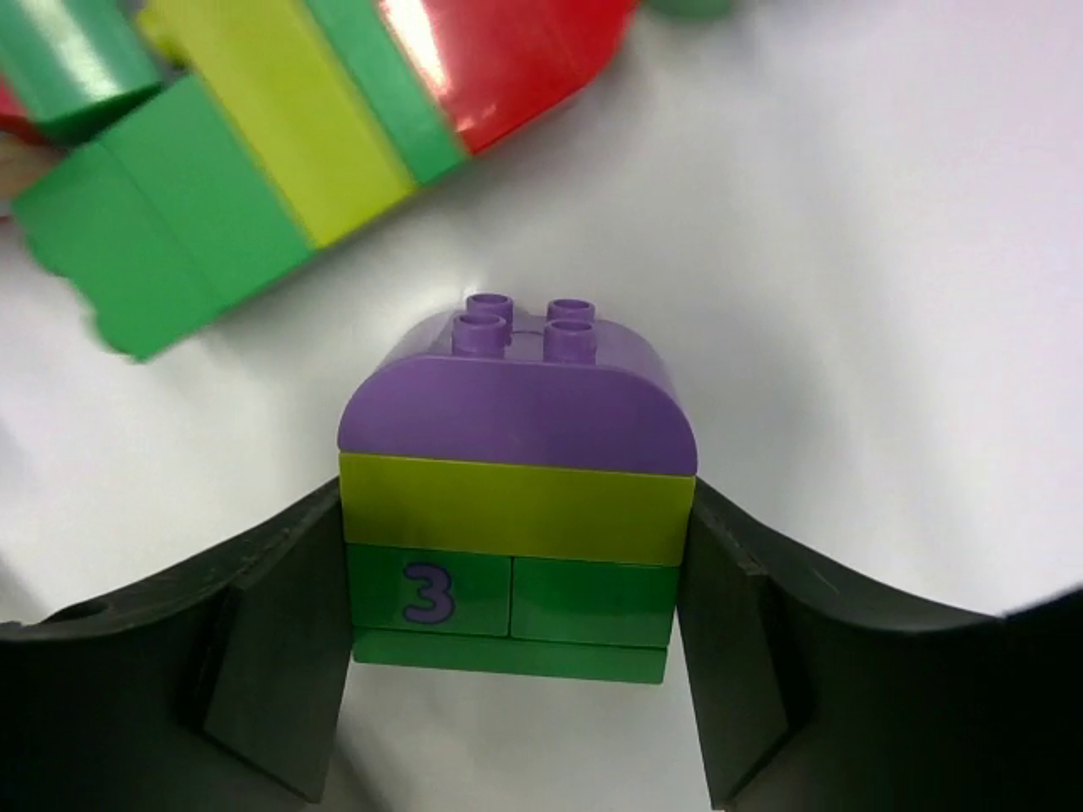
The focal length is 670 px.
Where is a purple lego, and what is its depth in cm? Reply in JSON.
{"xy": [494, 381], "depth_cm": 11.0}
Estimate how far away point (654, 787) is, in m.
0.190
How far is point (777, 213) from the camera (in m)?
0.139
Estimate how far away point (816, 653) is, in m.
0.070
